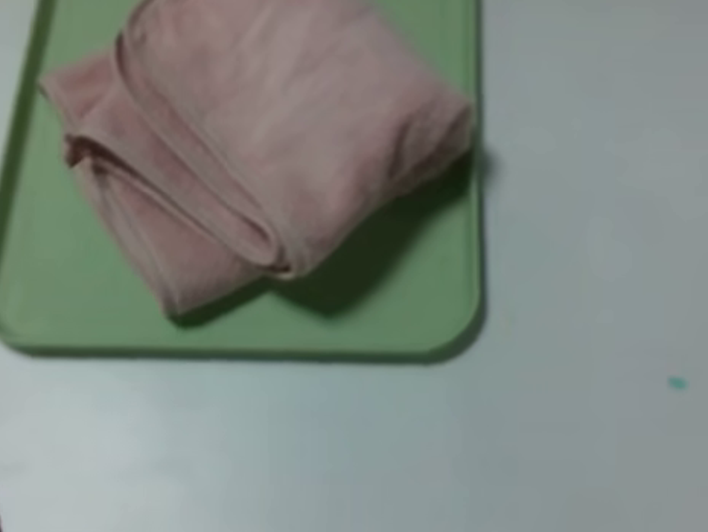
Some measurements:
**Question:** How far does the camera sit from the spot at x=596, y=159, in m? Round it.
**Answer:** 0.50 m

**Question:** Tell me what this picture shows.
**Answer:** It shows a folded pink cloth lying on a green tray on a pale surface.

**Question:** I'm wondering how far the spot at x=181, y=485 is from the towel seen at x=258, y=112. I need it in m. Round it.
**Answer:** 0.18 m

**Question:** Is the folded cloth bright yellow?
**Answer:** No, it's pink.

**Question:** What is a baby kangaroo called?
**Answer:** A joey.

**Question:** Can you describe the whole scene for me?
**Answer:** A folded pink cloth rests on a green tray with rounded corners. The tray sits on a pale, mostly bare surface, with a small teal mark off to the right. The picture is a bit blurry.

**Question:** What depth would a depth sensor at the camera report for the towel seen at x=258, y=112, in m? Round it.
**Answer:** 0.45 m

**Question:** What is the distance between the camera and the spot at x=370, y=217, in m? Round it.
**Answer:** 0.49 m

